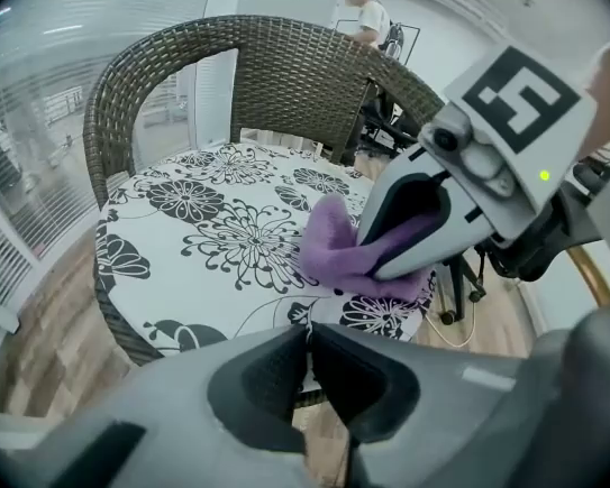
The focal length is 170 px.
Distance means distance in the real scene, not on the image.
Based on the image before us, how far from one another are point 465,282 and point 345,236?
37.73 inches

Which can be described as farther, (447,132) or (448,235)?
(448,235)

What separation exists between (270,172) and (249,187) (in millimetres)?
70

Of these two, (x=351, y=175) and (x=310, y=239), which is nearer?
(x=310, y=239)

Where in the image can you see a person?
(365, 9)

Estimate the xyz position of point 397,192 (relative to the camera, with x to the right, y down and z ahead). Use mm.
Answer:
(77, -43, 128)

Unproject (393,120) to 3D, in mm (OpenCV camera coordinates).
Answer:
(1207, -1696, 1860)

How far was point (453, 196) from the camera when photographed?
0.095 metres

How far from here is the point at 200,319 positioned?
85mm

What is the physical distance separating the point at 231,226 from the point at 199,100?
3.851ft

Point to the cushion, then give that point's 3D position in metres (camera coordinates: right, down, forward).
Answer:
(209, 239), at (-0.084, -0.004, 0.139)

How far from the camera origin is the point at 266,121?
0.308 metres

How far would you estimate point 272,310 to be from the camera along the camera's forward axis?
10.7cm

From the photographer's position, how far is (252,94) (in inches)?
10.54

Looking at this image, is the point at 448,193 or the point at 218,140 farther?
the point at 218,140

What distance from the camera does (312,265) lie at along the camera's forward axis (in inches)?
5.23

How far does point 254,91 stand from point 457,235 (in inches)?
15.88

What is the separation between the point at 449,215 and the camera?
0.318 feet

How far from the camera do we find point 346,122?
31.8 centimetres
